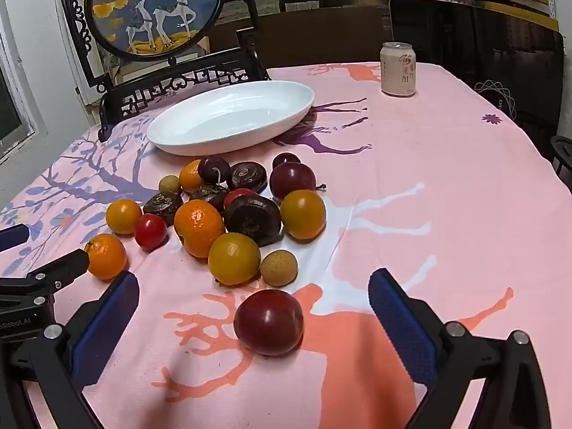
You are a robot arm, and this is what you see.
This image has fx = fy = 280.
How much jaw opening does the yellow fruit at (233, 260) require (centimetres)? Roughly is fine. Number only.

4

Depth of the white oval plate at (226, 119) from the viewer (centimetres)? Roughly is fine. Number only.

44

